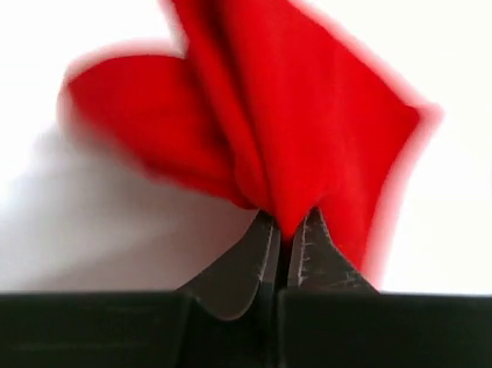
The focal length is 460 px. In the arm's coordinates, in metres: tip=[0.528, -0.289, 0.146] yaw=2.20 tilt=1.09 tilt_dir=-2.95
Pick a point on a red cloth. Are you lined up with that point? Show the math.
Red cloth: at (270, 120)
Going straight down, the gripper lands at: (150, 203)
Offset right in the picture ≈ -0.009 m (measured parallel to the ground, though from here the point appears right of the landing spot)
Offset up in the picture ≈ 0.031 m
Picture right, in the arm's axes = (cos(yaw), sin(yaw)) = (cos(2.20), sin(2.20)) = (-0.589, 0.808)
Picture up, in the arm's axes = (-sin(yaw), cos(yaw)) = (-0.808, -0.589)
Move = offset right × picture right + offset up × picture up = -0.009 × (-0.589, 0.808) + 0.031 × (-0.808, -0.589) = (-0.020, -0.026) m
Target = tip + move = (0.528, -0.289) + (-0.020, -0.026) = (0.508, -0.315) m
Length of the move = √((-0.020)² + (-0.026)²) = 0.033 m
Lined up (within 0.02 m)? 0.033 ≥ 0.02, so no
